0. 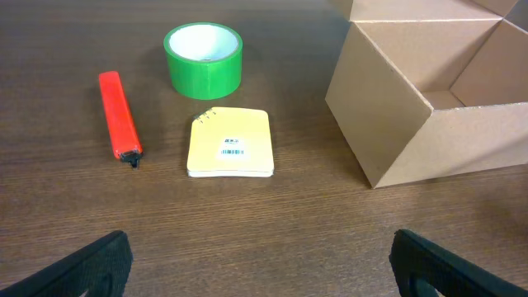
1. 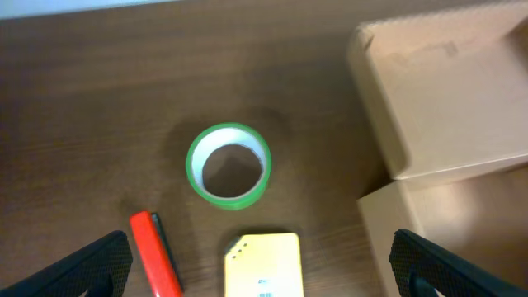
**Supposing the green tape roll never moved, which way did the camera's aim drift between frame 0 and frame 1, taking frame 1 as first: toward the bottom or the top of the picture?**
the bottom

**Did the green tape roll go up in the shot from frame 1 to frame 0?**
yes

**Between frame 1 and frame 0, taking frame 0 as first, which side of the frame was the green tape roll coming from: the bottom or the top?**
the top

